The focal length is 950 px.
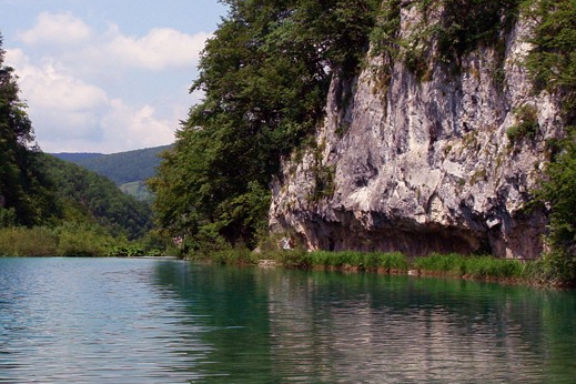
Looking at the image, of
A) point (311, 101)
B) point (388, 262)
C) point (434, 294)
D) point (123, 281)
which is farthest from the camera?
point (311, 101)

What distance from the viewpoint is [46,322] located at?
20.5 meters

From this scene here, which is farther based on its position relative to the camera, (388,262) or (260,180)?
(260,180)

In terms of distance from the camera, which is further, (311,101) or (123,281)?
(311,101)

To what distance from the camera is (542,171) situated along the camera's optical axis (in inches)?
1410

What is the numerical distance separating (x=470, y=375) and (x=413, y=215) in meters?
32.4

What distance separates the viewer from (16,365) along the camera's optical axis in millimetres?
13545

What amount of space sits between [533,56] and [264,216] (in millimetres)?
27774

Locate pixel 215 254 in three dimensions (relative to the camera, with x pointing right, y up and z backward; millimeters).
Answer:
(-4698, -4068, -61283)

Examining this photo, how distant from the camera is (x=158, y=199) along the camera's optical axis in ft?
237

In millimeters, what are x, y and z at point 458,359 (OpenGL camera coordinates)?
(2636, -2636, -15465)

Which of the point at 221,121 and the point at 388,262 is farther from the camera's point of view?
the point at 221,121

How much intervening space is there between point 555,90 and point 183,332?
21.2 meters

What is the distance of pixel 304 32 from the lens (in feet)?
179

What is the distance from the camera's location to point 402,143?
155 ft

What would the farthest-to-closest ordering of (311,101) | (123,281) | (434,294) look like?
(311,101) > (123,281) > (434,294)

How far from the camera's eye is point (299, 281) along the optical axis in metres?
39.7

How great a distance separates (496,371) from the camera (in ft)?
46.6

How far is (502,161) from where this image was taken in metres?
39.0

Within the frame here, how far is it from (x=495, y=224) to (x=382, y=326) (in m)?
21.1

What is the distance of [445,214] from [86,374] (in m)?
32.3

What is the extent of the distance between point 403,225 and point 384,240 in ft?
9.79

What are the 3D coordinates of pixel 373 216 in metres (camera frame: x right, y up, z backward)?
(4.20, -1.28, -49.28)
